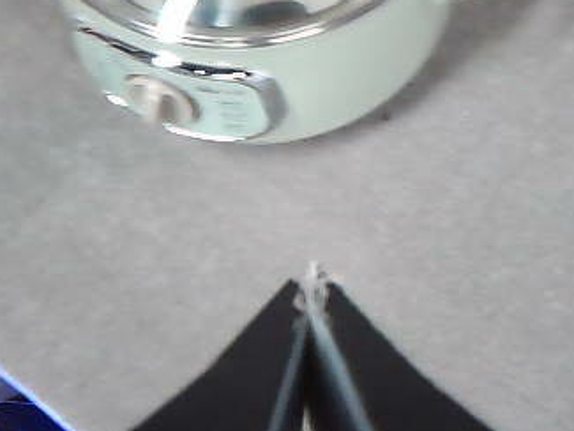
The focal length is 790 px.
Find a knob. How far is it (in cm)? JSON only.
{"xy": [165, 106], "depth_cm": 41.7}
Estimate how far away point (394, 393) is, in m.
0.092
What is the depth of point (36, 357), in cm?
45.4
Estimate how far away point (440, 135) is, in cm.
49.9
